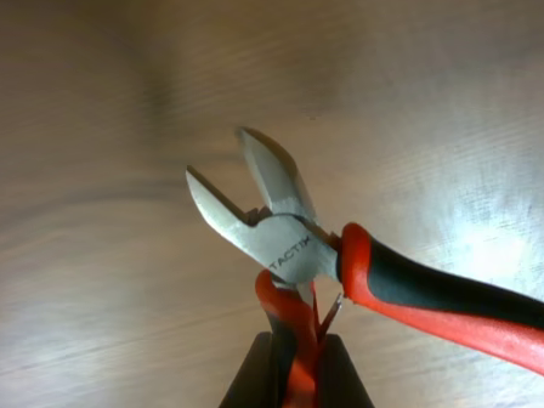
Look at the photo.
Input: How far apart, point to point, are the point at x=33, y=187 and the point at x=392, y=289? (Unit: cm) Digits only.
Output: 18.2
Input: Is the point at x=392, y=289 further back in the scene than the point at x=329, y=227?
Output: No.
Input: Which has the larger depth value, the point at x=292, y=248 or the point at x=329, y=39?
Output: point at x=329, y=39
